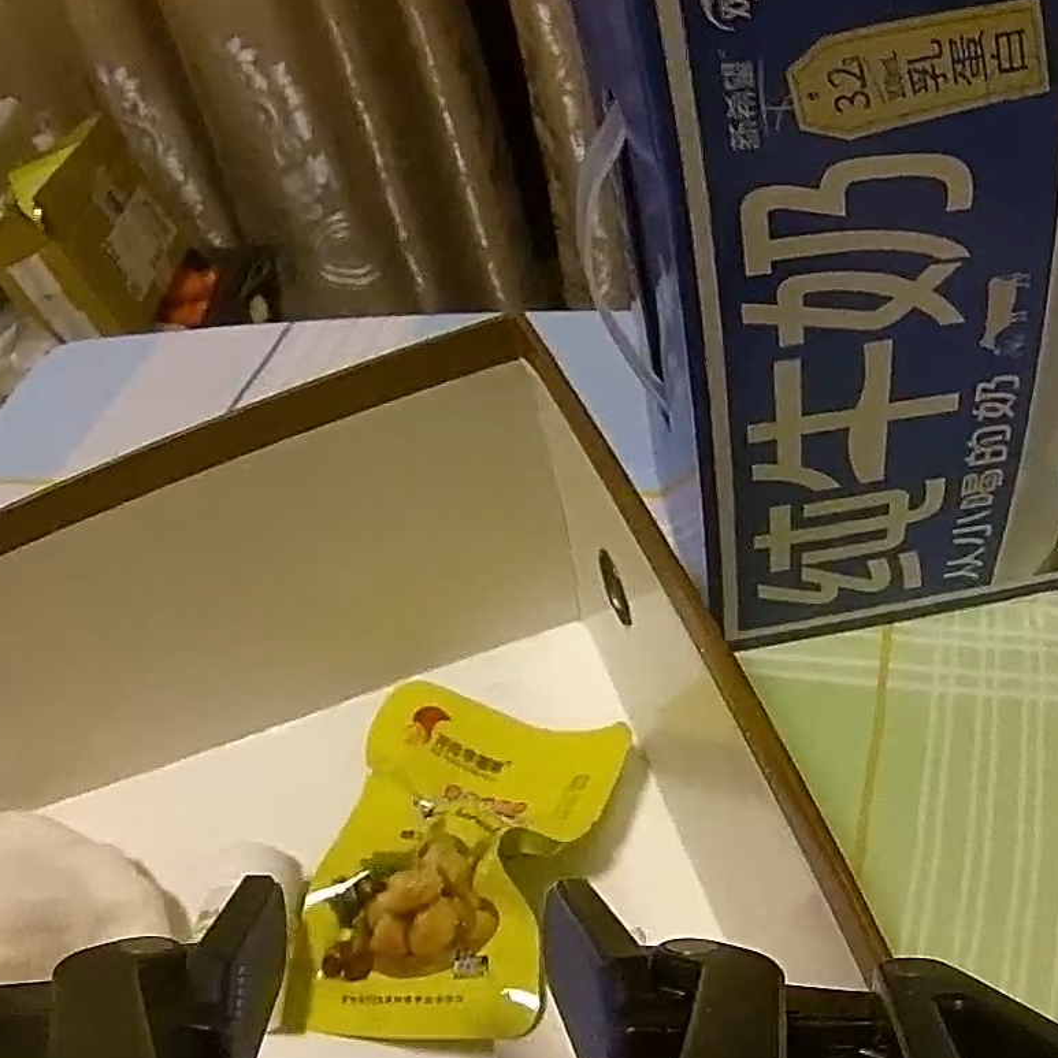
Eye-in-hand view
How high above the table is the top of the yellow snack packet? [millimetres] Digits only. 30
